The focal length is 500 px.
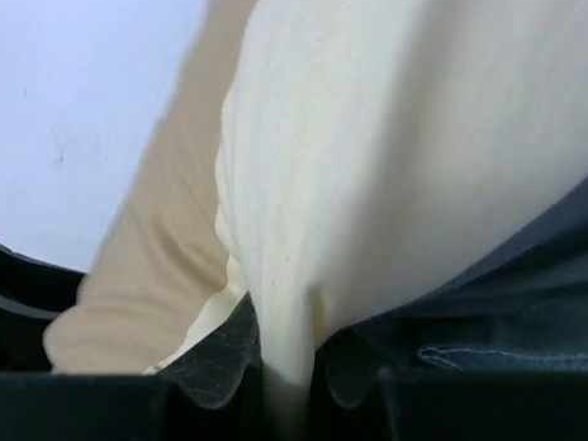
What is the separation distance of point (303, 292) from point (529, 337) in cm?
13.8

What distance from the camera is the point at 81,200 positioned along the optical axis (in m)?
0.552

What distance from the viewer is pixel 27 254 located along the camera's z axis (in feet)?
1.945

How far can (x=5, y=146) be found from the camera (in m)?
0.654

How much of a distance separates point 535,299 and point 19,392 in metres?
0.211

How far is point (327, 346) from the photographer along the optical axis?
92 millimetres

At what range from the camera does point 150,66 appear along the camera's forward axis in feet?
1.718

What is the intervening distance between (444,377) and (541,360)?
0.193 meters

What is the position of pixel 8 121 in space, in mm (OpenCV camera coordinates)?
(-385, -134, 661)

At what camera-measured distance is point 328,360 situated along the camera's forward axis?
0.086m

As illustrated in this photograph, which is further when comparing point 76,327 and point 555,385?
point 76,327

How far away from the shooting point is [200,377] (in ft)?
0.253

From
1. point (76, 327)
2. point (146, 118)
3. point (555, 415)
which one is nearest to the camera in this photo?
point (555, 415)

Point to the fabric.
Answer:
(417, 110)

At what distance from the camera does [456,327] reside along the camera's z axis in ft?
0.717

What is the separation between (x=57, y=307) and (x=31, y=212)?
0.306m

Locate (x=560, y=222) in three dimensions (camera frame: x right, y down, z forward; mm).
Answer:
(100, 1, 187)

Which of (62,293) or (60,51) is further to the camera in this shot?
(60,51)
